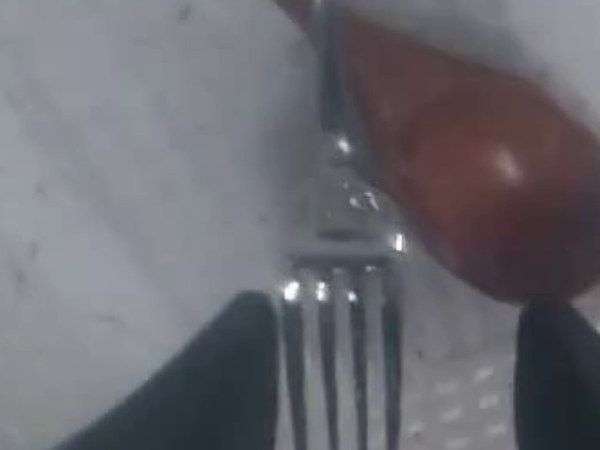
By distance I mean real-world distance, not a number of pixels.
Please give distance of the point at (170, 382) from the point at (377, 67).
Answer:
about 81 mm
Please give distance of the point at (590, 335) from the point at (116, 423).
Answer:
about 53 mm
Please give distance of the point at (404, 60) from the point at (490, 398).
Answer:
about 87 mm
